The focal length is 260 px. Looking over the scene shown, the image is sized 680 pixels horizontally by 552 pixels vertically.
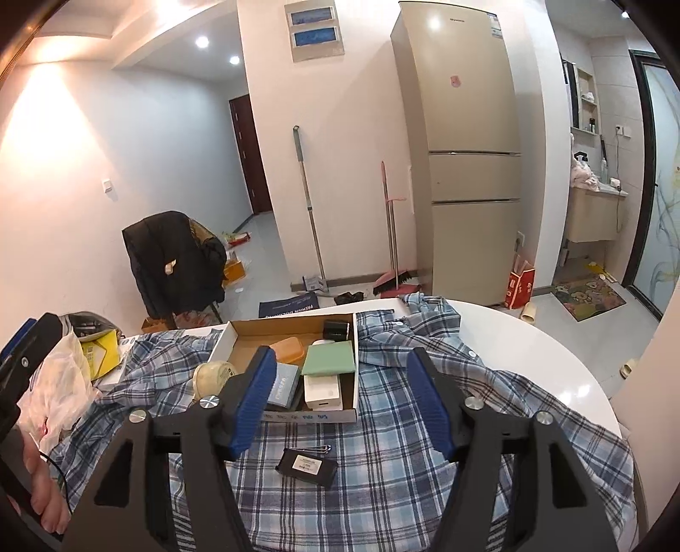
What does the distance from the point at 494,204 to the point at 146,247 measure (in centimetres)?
192.4

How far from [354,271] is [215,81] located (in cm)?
366.4

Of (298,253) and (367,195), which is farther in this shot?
(298,253)

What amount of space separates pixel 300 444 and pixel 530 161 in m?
1.744

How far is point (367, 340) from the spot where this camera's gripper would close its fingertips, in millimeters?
304

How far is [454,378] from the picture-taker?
310 millimetres

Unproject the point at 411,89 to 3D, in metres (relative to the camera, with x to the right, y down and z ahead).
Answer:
(0.362, -0.969, 1.005)

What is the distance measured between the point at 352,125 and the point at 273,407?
155.7 cm

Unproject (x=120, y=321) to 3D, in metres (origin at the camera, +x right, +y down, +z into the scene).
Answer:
(-1.629, 0.280, 1.431)

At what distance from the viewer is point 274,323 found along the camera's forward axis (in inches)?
17.84

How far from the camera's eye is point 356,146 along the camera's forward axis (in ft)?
4.744

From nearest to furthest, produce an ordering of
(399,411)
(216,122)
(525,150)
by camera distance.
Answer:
(399,411)
(525,150)
(216,122)

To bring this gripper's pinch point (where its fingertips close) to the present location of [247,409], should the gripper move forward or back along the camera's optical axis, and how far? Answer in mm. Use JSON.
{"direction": "back", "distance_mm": 54}

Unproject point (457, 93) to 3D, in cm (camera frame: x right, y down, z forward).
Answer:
(53.2, -85.3, 85.1)

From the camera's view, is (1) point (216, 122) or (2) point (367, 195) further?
(1) point (216, 122)

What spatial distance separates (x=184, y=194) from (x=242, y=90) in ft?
7.506

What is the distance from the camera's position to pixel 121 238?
1.499 metres

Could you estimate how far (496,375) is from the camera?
0.875ft

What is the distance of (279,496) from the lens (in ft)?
0.731

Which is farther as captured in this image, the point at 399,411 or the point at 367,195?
the point at 367,195

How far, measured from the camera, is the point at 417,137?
115.0 cm

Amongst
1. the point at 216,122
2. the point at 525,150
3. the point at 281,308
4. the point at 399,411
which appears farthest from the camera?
the point at 216,122

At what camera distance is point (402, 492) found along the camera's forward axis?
0.698ft

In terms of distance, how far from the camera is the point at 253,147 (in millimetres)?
3685

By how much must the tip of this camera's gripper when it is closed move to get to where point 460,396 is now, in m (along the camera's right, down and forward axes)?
(0.040, 0.002, -0.052)

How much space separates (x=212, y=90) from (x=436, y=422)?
439.8 centimetres

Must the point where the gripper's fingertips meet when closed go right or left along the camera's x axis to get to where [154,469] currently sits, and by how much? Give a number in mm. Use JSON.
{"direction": "left", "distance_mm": 52}
